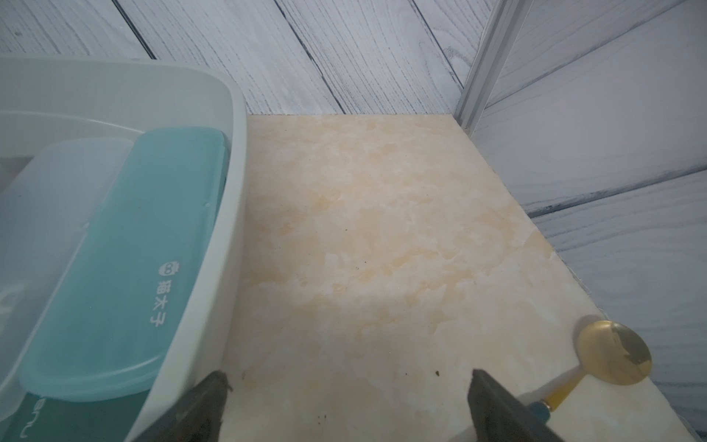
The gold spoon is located 8.0 inches from the end effector's fingertips.
